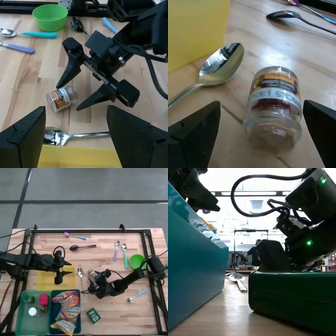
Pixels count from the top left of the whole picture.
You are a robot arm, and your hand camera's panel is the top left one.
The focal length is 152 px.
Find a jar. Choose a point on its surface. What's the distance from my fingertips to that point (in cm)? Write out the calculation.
Where the fingertips would meet: at (77, 111), depth ≈ 11.0 cm
Jar: at (61, 99), depth ≈ 29.5 cm
Forward = object depth − fingertip depth = 29.5 − 11.0 = 18.5 cm
Right of the fingertips ≈ -1.2 cm
Down from the fingertips ≈ 0.8 cm
Total distance = √(forward² + right² + down²) = √(18.5² + (-1.2)² + 0.8²) = 18.6 cm
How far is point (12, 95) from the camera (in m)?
0.343
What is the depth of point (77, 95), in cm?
34.6
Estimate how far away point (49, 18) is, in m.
0.543
